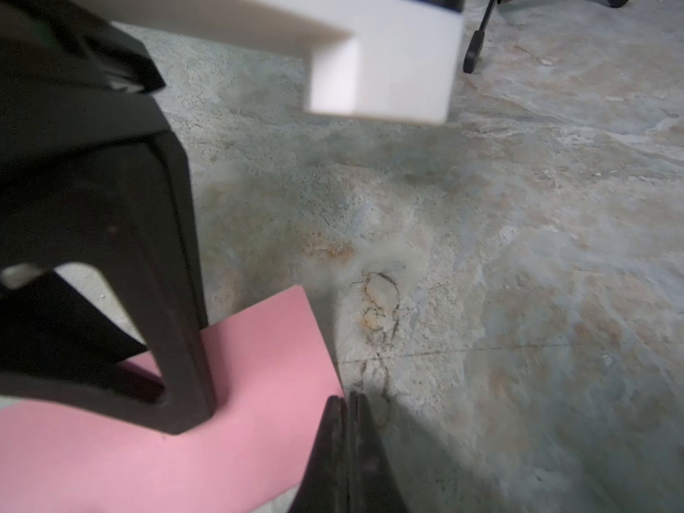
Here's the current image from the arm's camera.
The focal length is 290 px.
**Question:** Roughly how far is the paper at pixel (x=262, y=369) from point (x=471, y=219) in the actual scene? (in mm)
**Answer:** Roughly 110 millimeters.

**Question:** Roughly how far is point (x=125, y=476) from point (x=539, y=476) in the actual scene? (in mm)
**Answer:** Roughly 126 millimeters.

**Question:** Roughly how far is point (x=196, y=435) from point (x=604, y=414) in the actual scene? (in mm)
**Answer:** Roughly 133 millimeters.

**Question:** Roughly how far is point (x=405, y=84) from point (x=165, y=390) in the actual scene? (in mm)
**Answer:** Roughly 100 millimeters.

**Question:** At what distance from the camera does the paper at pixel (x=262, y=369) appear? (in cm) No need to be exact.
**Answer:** Roughly 10 centimeters.

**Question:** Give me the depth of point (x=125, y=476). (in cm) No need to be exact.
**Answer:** Roughly 9 centimeters.

